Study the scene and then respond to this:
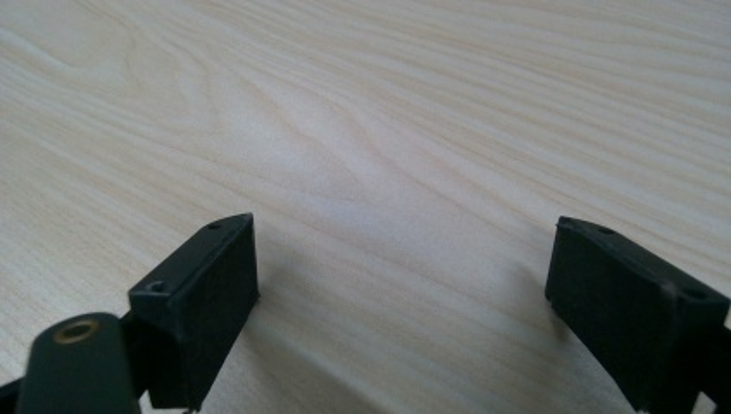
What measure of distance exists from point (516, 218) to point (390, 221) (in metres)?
0.038

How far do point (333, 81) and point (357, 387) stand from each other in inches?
4.11

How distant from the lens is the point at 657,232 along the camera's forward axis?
110 mm

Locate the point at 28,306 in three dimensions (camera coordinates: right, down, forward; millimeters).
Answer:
(-90, 27, 99)

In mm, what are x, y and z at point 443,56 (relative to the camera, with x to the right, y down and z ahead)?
(31, -60, 149)

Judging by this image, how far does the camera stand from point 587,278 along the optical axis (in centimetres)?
7.5

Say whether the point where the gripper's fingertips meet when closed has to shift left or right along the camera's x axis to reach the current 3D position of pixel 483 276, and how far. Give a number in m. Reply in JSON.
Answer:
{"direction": "right", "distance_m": 0.024}

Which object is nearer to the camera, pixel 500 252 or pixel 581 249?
pixel 581 249

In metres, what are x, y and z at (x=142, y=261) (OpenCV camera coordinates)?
(-0.063, 0.016, 0.106)

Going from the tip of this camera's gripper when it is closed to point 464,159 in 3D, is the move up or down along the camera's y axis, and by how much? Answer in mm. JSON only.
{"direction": "up", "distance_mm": 22}

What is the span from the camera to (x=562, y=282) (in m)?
0.082

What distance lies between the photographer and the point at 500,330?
0.096m

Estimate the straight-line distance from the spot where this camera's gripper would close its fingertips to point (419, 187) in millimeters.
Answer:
16

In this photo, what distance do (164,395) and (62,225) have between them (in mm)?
80

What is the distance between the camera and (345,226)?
0.365 ft

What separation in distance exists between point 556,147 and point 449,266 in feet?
0.193

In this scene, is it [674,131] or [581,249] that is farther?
[674,131]

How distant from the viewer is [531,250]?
0.108m

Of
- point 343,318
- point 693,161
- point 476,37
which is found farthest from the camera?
point 476,37

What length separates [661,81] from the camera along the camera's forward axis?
0.463ft

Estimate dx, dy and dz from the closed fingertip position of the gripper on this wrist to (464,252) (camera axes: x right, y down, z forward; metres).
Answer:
(0.020, 0.007, -0.005)

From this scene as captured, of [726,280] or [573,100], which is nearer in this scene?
[726,280]

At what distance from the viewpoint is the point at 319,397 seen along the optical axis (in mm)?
89

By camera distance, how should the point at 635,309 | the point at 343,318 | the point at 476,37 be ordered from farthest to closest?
the point at 476,37 > the point at 343,318 > the point at 635,309

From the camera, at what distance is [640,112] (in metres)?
0.134

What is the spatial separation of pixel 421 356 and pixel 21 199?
12.9 centimetres

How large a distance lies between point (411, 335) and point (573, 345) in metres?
0.041
